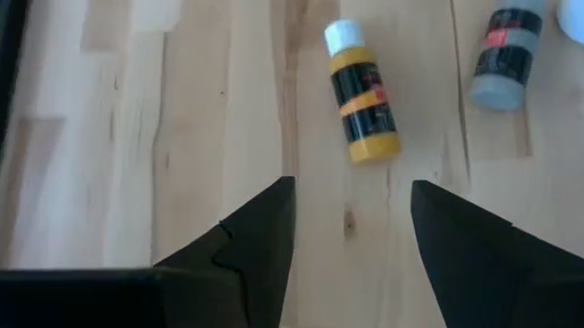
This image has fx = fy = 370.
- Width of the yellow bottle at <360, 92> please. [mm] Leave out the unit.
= 32
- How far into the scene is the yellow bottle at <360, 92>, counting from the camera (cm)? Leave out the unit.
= 24.2
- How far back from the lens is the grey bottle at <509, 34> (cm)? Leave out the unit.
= 24.0
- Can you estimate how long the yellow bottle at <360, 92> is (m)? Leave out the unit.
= 0.102
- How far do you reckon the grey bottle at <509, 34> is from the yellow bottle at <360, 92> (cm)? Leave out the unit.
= 10.4
